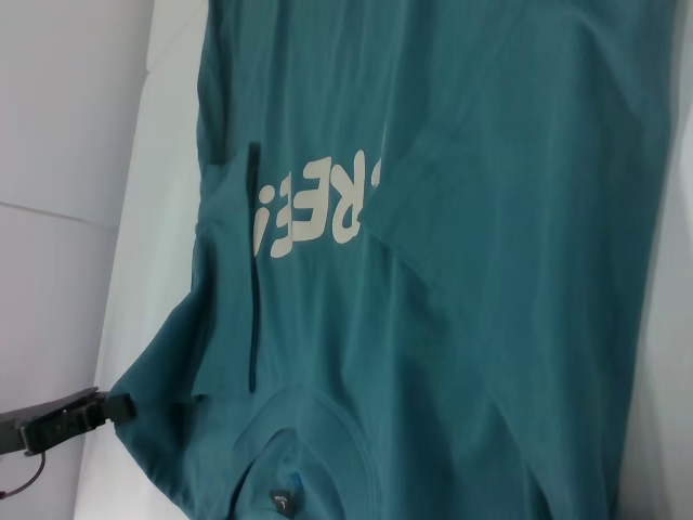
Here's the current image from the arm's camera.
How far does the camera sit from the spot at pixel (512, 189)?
Somewhere near 25.9 centimetres.
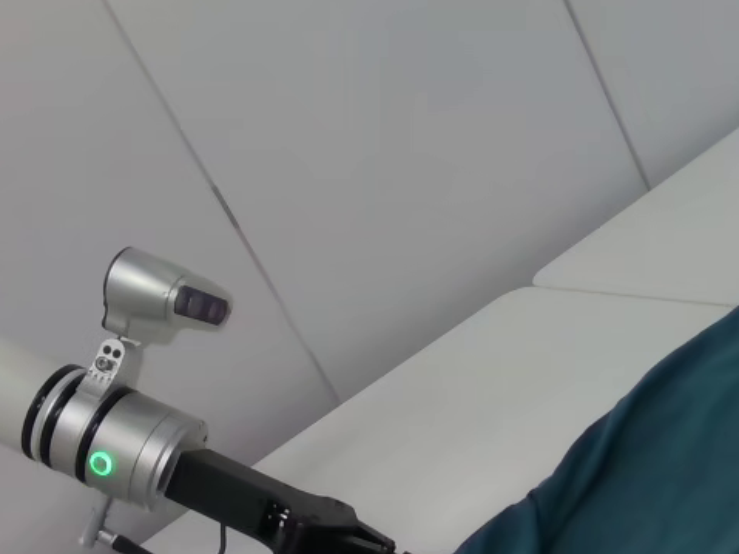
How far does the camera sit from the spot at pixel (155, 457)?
Somewhere near 51.1 centimetres.
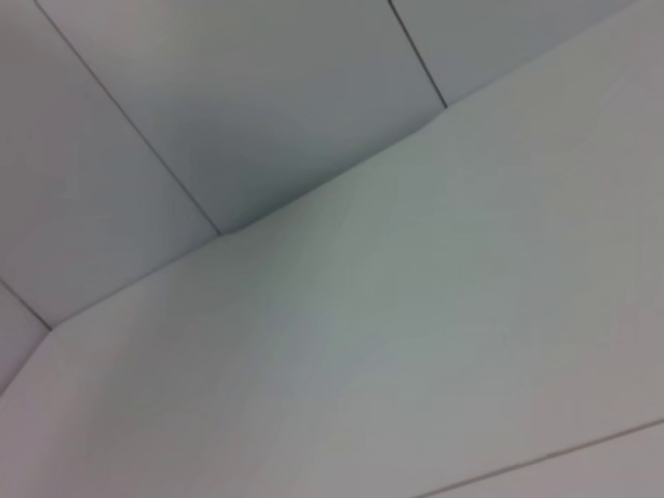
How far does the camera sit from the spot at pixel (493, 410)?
Somewhere near 38.7 centimetres.
